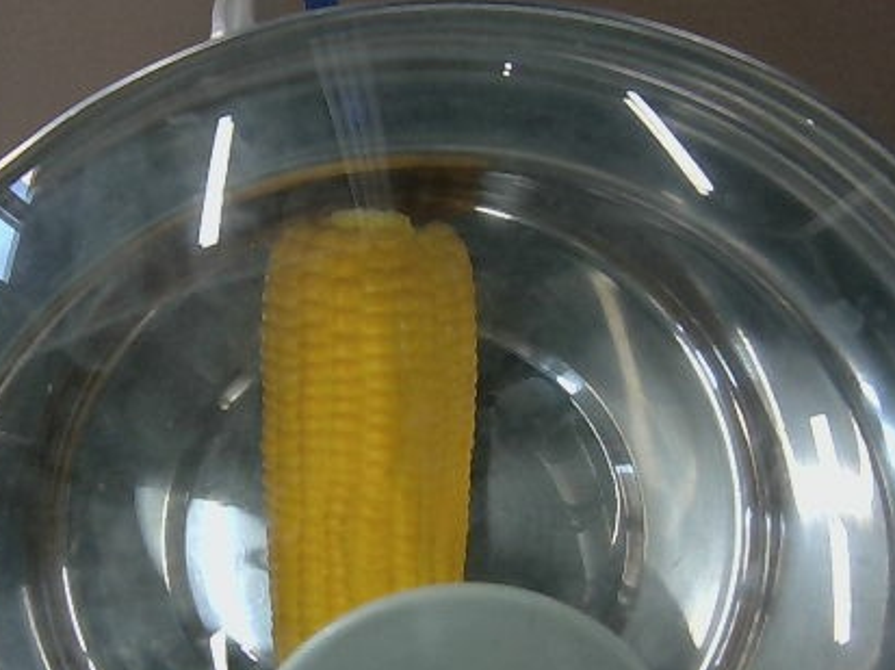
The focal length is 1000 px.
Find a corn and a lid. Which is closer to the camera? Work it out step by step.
Corn: pixel (367, 295), depth ~ 21.9 cm
Lid: pixel (776, 408), depth ~ 24.9 cm
Depths: 21.9 < 24.9
Closer to the camera: corn
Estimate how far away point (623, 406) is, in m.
0.281
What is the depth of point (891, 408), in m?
0.215
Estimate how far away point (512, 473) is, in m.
0.293
